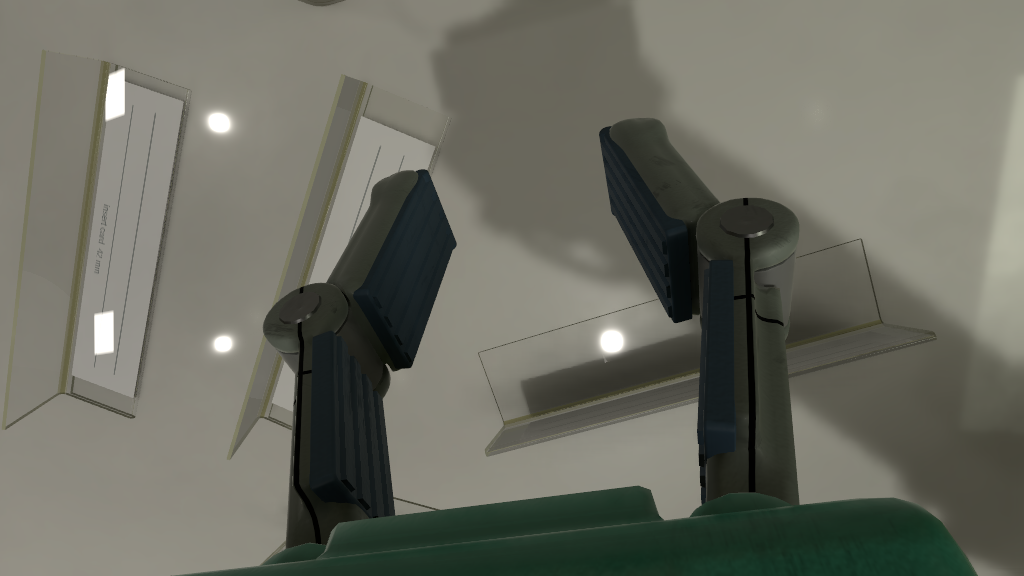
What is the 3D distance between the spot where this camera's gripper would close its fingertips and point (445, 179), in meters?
0.179

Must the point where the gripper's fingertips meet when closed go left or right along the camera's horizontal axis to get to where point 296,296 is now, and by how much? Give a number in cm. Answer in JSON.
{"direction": "left", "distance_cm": 4.1}

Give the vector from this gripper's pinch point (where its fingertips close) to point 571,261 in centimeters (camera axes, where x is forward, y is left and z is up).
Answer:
(17.1, -2.9, -0.3)

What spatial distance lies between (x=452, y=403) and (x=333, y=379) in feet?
0.797

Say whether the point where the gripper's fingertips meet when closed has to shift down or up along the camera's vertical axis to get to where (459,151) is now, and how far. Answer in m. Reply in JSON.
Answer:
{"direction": "up", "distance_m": 0.054}

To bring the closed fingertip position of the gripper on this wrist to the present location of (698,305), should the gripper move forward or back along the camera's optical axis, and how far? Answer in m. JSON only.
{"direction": "back", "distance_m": 0.022}

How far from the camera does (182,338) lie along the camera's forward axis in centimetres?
33.6

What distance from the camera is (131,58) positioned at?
0.995 feet

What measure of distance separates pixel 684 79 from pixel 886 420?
20.5cm

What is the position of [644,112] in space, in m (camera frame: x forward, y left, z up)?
(0.277, -0.065, 0.086)

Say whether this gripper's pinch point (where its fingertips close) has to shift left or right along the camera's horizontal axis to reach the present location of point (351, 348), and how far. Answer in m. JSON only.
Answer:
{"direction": "left", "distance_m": 0.031}

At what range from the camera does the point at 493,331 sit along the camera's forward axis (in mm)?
311

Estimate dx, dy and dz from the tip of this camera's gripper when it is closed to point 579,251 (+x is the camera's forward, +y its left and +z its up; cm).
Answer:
(16.9, -3.3, 0.2)

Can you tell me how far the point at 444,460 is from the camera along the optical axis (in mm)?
331

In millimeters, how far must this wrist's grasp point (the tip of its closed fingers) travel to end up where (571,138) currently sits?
171

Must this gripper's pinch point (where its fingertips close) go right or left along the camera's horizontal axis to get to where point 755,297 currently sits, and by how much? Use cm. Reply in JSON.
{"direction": "right", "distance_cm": 3.3}

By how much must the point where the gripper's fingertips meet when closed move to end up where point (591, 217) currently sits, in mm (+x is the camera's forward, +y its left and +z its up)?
(165, -39, 20)

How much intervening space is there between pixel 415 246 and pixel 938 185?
271 millimetres

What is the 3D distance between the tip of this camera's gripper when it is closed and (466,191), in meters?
0.175

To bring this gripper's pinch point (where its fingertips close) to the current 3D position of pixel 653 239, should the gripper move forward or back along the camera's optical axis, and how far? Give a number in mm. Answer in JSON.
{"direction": "back", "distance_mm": 24}
